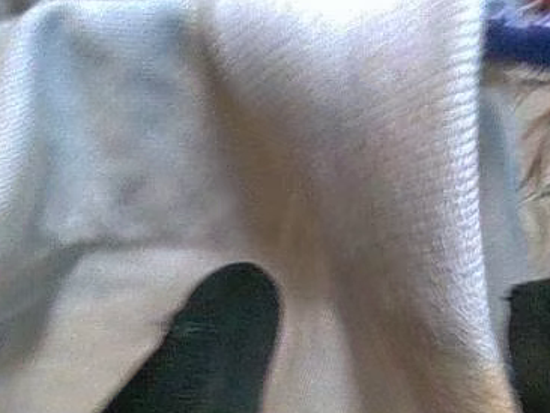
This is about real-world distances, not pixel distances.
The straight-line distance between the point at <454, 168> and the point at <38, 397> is 3.8in.
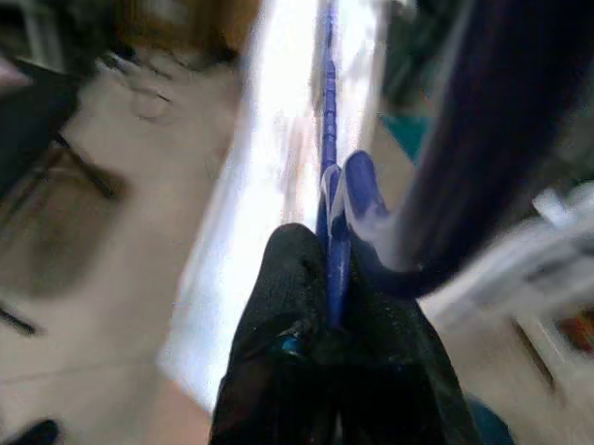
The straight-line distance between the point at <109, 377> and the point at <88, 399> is 2.1in.
